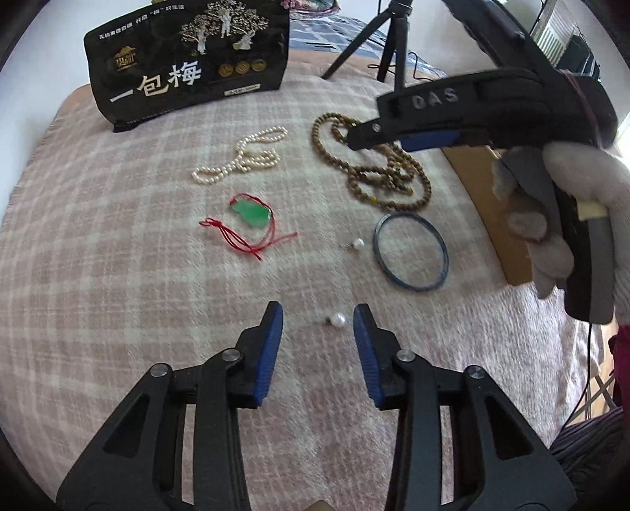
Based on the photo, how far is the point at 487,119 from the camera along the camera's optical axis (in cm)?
7.6

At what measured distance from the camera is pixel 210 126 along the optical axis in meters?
0.215

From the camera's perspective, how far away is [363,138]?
151 mm

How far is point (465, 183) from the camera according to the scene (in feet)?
0.778

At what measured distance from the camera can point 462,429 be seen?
0.047 metres

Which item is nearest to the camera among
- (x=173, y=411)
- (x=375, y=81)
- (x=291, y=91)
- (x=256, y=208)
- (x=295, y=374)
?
(x=173, y=411)

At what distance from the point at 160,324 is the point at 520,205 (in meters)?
0.232

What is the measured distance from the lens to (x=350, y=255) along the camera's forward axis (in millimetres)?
173

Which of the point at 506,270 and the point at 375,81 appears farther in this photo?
the point at 375,81

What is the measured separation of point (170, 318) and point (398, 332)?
151 mm

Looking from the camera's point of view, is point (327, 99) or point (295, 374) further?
point (327, 99)

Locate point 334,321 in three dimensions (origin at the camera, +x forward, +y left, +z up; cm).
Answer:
(14.8, -1.2, -4.6)

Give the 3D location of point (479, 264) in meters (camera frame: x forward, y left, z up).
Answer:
(0.192, -0.156, -0.016)

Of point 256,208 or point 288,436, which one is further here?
point 256,208

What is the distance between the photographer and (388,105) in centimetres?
10.0

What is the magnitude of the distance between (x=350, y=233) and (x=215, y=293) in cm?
10.5

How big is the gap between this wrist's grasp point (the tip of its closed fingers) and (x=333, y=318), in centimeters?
2.3

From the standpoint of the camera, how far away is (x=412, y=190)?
0.717ft

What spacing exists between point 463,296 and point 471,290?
0.013 m

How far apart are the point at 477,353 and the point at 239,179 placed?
24.4 cm

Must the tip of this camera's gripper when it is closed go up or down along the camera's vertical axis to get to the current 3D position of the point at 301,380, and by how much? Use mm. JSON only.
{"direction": "down", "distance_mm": 44}

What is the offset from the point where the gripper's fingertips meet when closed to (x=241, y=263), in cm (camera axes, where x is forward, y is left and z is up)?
(2.5, 4.9, 2.4)

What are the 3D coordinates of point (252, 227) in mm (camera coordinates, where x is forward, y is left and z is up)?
(169, 45, 14)

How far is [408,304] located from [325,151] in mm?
152

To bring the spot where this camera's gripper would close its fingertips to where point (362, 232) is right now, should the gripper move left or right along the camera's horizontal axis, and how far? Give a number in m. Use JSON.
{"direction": "right", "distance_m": 0.036}

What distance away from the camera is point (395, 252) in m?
0.180

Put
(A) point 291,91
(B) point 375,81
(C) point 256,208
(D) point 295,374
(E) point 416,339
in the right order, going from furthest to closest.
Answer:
(B) point 375,81 > (A) point 291,91 > (C) point 256,208 > (E) point 416,339 > (D) point 295,374
